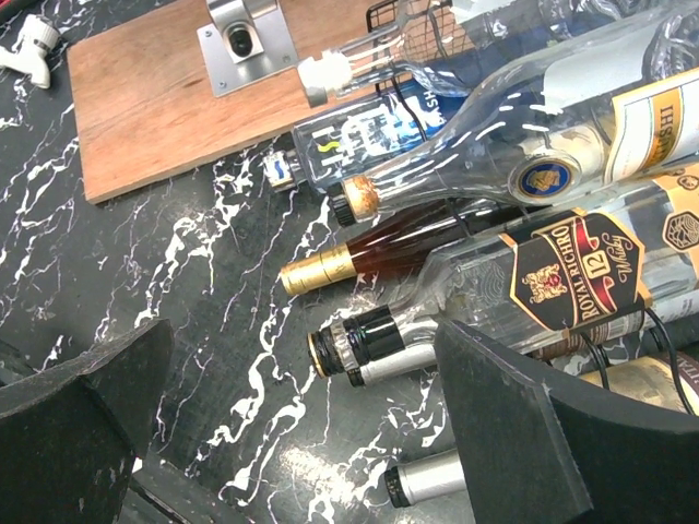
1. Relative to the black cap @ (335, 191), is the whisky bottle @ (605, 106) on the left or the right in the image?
right
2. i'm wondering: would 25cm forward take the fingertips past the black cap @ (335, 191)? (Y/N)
Y
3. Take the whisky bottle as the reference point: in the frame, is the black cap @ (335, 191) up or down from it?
down
